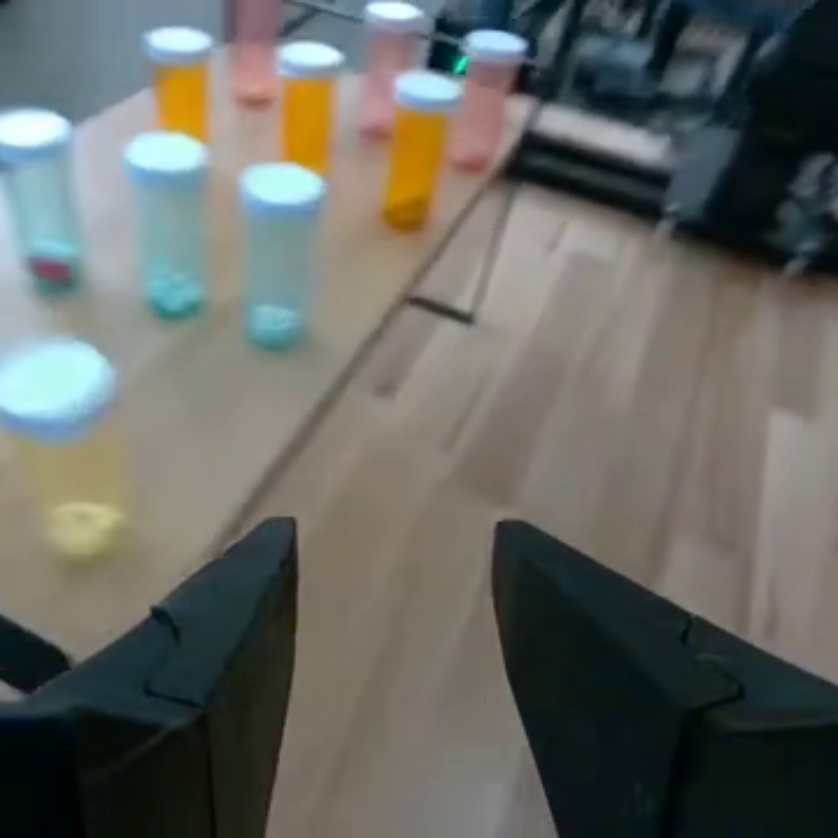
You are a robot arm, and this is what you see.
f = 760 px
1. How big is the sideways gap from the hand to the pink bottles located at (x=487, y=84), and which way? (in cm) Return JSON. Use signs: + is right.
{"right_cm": 6}
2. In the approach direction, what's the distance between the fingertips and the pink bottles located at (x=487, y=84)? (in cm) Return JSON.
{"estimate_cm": 30}
